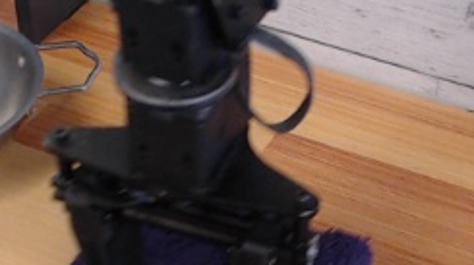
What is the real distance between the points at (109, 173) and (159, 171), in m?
0.022
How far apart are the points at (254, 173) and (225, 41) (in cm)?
6.0
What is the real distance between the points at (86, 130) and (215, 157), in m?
0.057
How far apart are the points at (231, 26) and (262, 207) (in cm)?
7.2
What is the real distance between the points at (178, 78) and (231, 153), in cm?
5.4
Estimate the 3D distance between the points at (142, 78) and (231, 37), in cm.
3.4
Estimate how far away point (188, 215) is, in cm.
42.5
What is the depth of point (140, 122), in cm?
39.0
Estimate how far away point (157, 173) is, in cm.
40.5
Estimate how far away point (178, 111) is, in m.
0.371
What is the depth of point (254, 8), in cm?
37.3
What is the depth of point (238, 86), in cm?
40.8
